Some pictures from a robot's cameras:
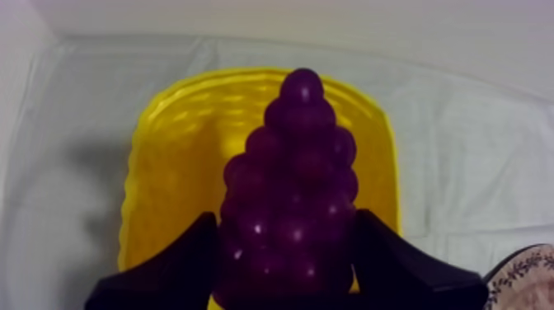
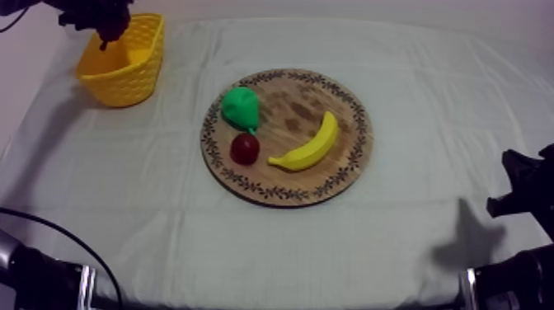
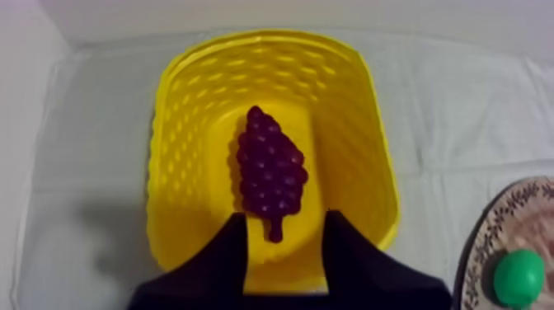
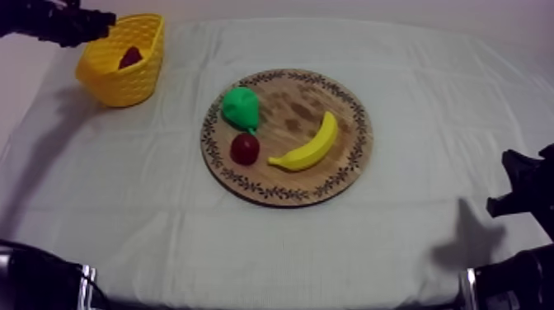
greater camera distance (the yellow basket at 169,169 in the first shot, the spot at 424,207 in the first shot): the spot at 424,207 in the first shot
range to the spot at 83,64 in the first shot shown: 36.0 centimetres
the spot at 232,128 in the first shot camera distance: 31.4 centimetres
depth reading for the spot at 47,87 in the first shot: 34.7 centimetres
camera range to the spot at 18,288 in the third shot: 29.6 centimetres
